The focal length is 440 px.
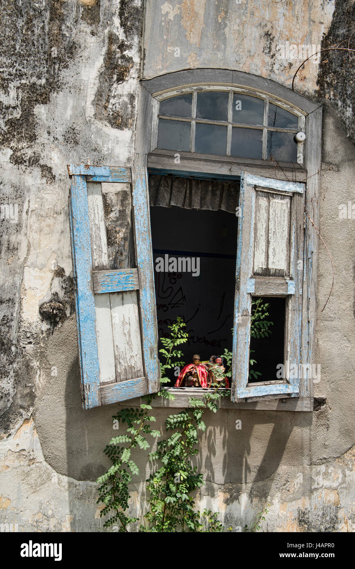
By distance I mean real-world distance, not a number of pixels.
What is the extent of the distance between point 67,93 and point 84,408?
2253 millimetres

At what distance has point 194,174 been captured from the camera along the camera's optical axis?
3.36 m

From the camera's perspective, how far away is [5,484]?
10.1ft

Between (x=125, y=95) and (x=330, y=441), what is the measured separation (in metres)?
3.11

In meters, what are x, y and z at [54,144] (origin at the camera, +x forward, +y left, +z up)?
(3.20, 0.90, 1.02)

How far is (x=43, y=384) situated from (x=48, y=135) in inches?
71.4

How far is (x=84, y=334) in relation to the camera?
2867 millimetres

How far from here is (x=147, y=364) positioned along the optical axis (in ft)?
9.93

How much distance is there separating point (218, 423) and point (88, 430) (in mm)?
971

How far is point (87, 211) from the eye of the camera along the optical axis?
292cm

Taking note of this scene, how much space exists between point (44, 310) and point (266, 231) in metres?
1.73

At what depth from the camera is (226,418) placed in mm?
3340

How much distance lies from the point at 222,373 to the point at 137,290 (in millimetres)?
927

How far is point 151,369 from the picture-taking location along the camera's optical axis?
304 cm

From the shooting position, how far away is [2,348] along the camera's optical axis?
3.10 m

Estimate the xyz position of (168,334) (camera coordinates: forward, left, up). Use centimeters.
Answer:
(630, 12, -72)

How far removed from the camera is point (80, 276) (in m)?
2.88

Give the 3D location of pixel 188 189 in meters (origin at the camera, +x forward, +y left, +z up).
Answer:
(3.47, -0.09, 0.76)
